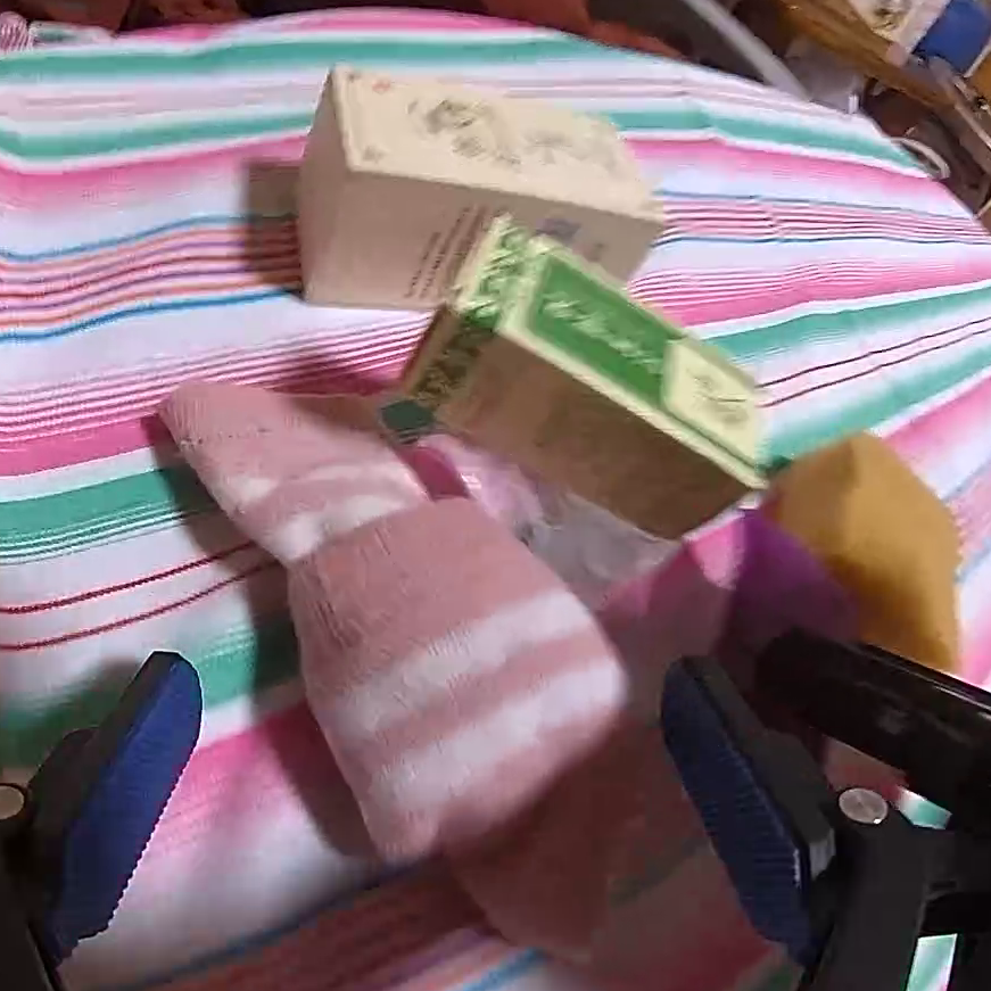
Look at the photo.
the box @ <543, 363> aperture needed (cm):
4.0
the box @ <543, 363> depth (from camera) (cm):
11.9
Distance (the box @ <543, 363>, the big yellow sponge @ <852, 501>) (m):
0.112
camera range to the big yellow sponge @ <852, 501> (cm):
16.8
